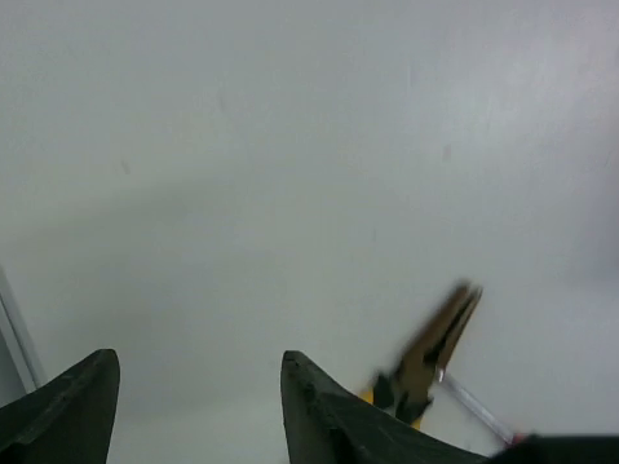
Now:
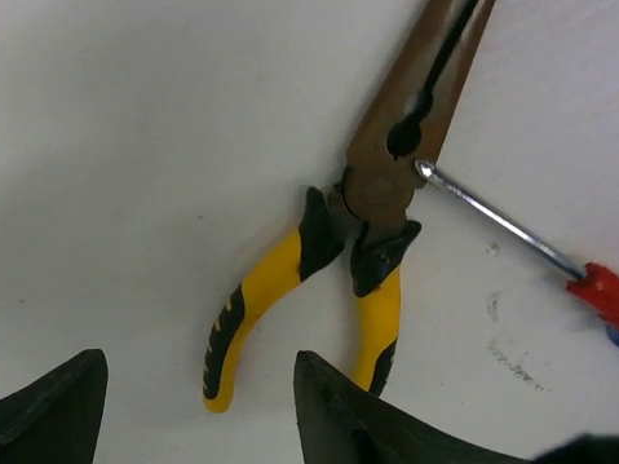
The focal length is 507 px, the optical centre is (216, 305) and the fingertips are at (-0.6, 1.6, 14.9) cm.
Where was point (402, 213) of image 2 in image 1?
[425, 391]
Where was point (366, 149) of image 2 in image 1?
[412, 358]
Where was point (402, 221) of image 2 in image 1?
[425, 395]
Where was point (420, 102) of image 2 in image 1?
[440, 342]
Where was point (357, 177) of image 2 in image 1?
[405, 371]
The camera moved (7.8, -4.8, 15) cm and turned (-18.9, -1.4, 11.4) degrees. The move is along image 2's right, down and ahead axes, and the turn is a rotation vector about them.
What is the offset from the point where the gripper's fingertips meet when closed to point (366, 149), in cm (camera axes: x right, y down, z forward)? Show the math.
In image 1: (412, 358)
Lens distortion: small
Without the rotation = (412, 358) rotated by (18.9, 1.4, -11.4) degrees = (423, 146)
Parallax in x = 423 − 366 = 57 px
Pixels from centre = 423 − 216 = 207 px
Depth = (focal length × move right − pixels from centre × move ahead) ÷ parallax = (507 × 7.8 − 207 × 15) ÷ 57 = (3954.6 − 3105) ÷ 57 = 849.6 ÷ 57 = 14.9 cm
Right of the camera = (x − centre x) × depth ÷ focal length = (366 − 216) × 14.9 ÷ 507 = 4.4 cm
Down from the camera = (y − centre y) × depth ÷ focal length = (149 − 305) × 14.9 ÷ 507 = -4.6 cm
Offset = (right, down, depth) − fingertips = (4.4, -4.6, 14.9) − (-0.6, 1.6, 14.9) = (5.0, -6.2, 0.0) cm
Would the fingertips close on that exact spot? no
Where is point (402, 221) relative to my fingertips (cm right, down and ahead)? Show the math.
In image 1: (425, 395)
Lens distortion: small
Without the rotation = (425, 395) rotated by (18.9, 1.4, -11.4) degrees = (439, 182)
Parallax in y = 182 − 221 = -39 px
Pixels from centre = 182 − 305 = -123 px
Depth = (focal length × move down − pixels from centre × move ahead) ÷ parallax = (507 × (-4.8) − (-123) × 15) ÷ (-39) = (-2433.6 − (-1845)) ÷ (-39) = -588.6 ÷ (-39) = 15.1 cm
Right of the camera = (x − centre x) × depth ÷ focal length = (402 − 216) × 15.1 ÷ 507 = 5.5 cm
Down from the camera = (y − centre y) × depth ÷ focal length = (221 − 305) × 15.1 ÷ 507 = -2.5 cm
Offset = (right, down, depth) − fingertips = (5.5, -2.5, 15.1) − (-0.6, 1.6, 14.9) = (6.1, -4.1, 0.2) cm
Would the fingertips close on that exact spot? no
